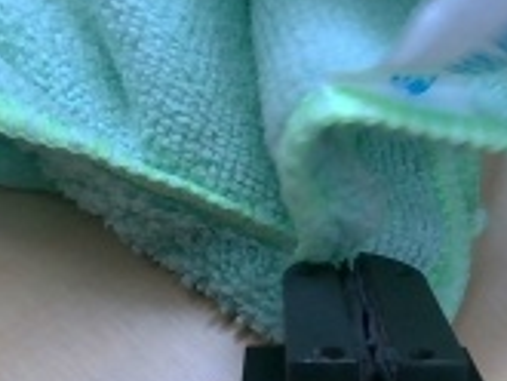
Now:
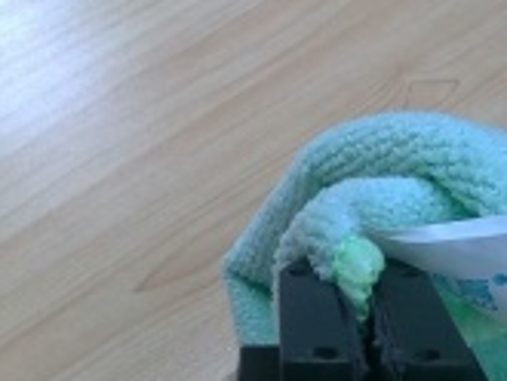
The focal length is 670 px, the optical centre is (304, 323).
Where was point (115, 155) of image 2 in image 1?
out of view
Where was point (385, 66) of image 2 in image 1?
out of view
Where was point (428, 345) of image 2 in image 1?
on the gripper
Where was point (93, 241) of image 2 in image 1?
out of view
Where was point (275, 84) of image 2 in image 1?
out of view
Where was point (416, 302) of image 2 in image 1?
on the gripper
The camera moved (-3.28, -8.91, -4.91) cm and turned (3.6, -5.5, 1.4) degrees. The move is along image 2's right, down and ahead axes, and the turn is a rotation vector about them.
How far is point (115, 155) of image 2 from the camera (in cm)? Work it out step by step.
Same point in image 1: out of view, so can't triangulate
Depth ≈ 24.8 cm
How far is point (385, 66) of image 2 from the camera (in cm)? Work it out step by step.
Same point in image 1: out of view, so can't triangulate
Depth ≈ 27.5 cm
